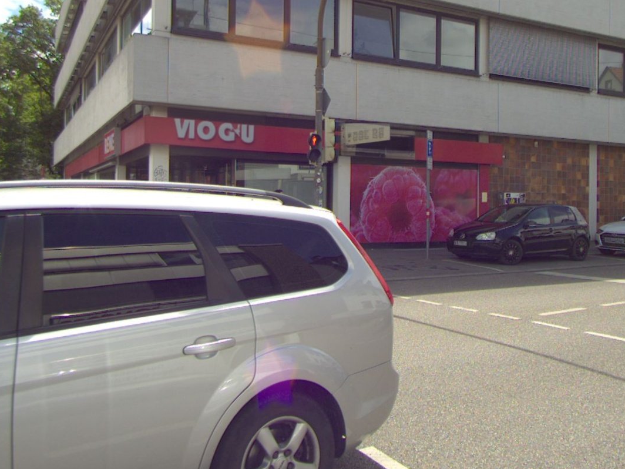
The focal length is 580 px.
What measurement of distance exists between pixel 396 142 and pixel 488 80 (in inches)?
156

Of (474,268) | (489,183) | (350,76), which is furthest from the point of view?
(489,183)

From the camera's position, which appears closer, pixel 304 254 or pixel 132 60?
pixel 304 254

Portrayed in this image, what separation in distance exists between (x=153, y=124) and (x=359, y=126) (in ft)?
19.1

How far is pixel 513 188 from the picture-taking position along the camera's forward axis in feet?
63.2

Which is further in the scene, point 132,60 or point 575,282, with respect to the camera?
point 132,60

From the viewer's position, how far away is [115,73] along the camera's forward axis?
47.8ft

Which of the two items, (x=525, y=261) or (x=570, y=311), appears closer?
(x=570, y=311)

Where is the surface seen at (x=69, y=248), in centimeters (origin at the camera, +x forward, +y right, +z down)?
(253, -108, 6)

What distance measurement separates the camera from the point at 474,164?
18.8 m

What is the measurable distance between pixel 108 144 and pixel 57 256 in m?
15.0

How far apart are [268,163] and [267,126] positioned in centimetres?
289

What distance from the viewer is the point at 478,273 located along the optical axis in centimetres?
1217

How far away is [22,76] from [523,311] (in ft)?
162

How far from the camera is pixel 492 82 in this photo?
1826 cm

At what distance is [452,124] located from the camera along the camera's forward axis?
1823cm

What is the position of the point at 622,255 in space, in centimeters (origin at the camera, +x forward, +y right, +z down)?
(1578, 819, 52)

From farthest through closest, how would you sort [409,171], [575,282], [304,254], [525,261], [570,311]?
[409,171], [525,261], [575,282], [570,311], [304,254]

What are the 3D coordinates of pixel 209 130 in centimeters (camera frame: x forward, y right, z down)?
(1411, -257, -247)

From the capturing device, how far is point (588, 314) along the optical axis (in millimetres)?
7588

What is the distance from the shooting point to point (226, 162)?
615 inches

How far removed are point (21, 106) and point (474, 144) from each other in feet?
140

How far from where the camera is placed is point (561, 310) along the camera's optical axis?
26.1ft
